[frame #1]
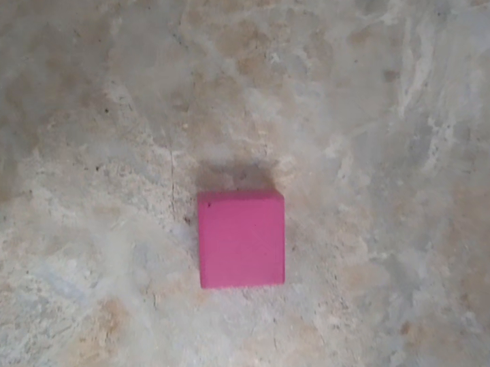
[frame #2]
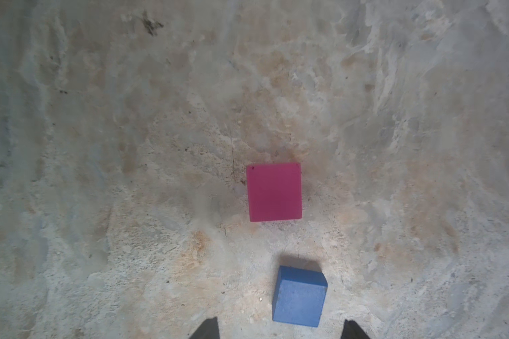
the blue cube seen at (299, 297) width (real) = 31 mm
